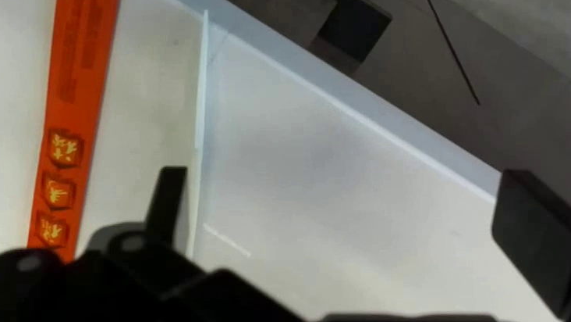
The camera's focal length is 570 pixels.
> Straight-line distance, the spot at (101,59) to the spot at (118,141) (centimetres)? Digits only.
4.4
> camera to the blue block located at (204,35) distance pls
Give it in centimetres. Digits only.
blue block not visible
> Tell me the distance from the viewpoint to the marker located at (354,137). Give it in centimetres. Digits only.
not in this picture
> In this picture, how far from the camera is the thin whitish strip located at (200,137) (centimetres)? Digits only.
27.6
